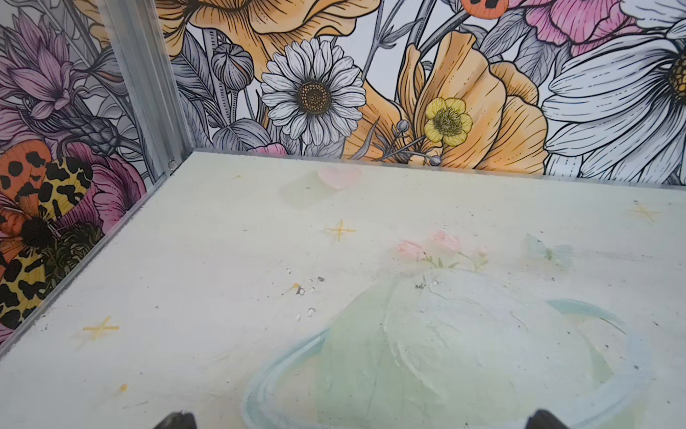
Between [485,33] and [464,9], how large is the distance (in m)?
0.033

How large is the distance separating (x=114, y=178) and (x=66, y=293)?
16.9 centimetres

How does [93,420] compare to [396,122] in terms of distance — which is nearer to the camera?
[93,420]

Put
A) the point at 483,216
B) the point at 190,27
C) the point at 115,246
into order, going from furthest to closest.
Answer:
the point at 190,27 → the point at 483,216 → the point at 115,246

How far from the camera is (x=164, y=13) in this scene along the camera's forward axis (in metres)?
0.411

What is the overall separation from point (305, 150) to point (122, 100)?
21.3 cm

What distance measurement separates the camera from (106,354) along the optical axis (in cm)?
23.0

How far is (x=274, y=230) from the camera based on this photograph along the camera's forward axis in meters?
0.329

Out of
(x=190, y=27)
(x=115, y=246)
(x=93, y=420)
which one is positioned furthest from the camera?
(x=190, y=27)

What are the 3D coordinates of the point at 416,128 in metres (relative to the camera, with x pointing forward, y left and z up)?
(0.442, -0.095, 0.101)

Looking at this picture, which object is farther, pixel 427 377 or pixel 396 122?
pixel 396 122

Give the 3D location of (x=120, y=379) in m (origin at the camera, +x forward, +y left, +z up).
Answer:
(0.216, 0.138, -0.097)

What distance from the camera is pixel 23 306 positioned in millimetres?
305

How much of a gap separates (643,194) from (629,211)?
0.050 meters

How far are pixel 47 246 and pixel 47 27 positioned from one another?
7.01 inches

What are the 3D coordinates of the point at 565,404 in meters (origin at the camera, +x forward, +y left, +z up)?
(0.200, -0.138, -0.110)

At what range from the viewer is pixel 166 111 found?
0.444 metres

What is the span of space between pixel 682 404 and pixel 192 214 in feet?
1.326

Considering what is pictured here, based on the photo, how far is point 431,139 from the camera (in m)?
0.446

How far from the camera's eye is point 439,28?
1.241 feet

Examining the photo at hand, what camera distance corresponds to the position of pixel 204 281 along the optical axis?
0.280m

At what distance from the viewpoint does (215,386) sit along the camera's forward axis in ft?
0.696

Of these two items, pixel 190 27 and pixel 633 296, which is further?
pixel 190 27
